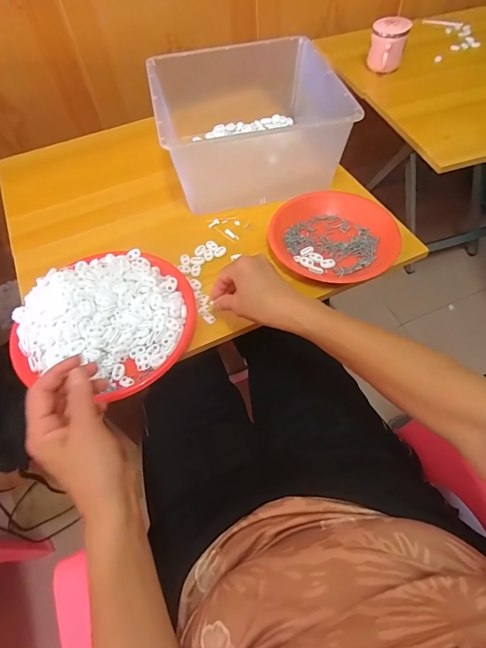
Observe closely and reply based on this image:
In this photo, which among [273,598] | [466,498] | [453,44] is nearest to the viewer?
[273,598]

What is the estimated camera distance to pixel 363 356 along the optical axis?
1.244 ft

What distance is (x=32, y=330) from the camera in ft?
1.596

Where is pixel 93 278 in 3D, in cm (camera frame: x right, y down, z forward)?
(-20.6, -6.3, 52.5)

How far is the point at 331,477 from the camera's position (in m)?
0.470

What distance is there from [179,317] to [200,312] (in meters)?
0.038

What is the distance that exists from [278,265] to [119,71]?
69.2cm

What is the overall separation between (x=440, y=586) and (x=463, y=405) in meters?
0.141

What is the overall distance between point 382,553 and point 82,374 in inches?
11.37

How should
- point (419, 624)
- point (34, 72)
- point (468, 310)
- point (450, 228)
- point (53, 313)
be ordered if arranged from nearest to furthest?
point (419, 624) < point (53, 313) < point (34, 72) < point (468, 310) < point (450, 228)

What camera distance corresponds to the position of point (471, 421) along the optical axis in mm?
331

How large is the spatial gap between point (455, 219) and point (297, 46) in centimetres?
79.7

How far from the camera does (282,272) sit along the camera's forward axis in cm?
57.4

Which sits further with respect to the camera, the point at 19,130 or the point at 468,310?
the point at 468,310

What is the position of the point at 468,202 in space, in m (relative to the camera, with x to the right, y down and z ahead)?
(0.683, -0.369, 1.151)

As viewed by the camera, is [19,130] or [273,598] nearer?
[273,598]

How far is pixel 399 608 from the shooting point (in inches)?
10.11

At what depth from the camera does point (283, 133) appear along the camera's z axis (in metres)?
0.699

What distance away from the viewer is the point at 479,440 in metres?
0.329

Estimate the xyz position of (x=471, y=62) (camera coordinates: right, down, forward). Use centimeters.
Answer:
(54.6, -62.4, 90.7)

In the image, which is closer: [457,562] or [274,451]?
[457,562]

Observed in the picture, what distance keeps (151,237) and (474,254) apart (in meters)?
1.037

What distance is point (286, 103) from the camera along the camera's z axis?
774 millimetres
